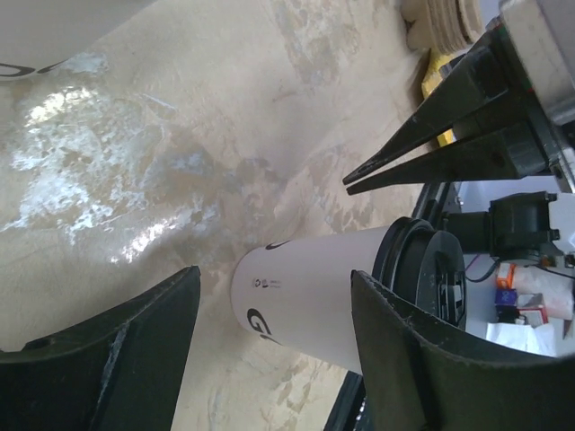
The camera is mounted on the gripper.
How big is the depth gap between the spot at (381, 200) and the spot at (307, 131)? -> Just about 10.2 cm.
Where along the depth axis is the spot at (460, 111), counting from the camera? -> The camera is 16.2 cm from the spot at (460, 111).
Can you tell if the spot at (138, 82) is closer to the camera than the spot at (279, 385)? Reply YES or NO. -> YES.
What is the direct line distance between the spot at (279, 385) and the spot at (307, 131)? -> Around 20.5 cm, point to point.
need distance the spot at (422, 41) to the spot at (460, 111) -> approx 38.4 cm
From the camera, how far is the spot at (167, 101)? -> 20.1 cm, roughly.
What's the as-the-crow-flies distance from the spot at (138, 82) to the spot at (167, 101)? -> That's roughly 1.8 cm.
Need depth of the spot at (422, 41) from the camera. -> Approximately 47.8 cm.
